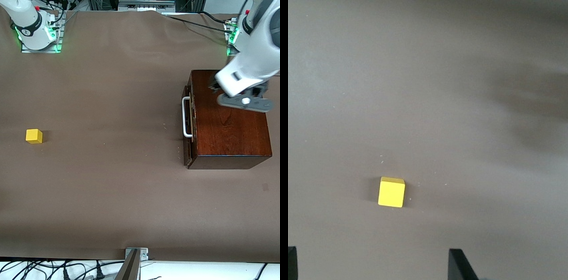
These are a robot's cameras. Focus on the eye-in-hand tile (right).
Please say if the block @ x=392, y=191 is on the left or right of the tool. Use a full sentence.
To grasp the block @ x=392, y=191, the jaws have to slide right.
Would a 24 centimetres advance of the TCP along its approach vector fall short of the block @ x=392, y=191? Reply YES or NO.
YES
